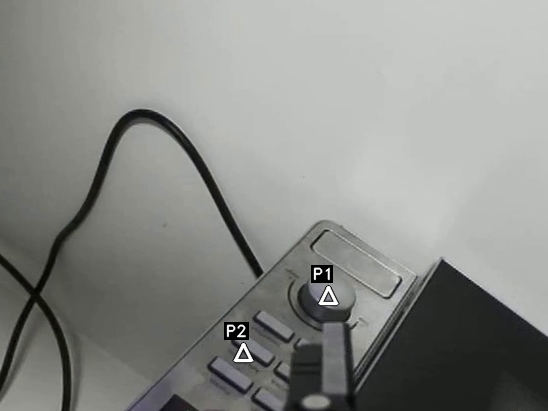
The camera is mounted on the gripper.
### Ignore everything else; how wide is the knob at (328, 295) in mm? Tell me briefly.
The width of the knob at (328, 295) is 34 millimetres.

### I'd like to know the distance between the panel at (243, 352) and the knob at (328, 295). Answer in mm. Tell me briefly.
The distance of the panel at (243, 352) from the knob at (328, 295) is about 65 millimetres.

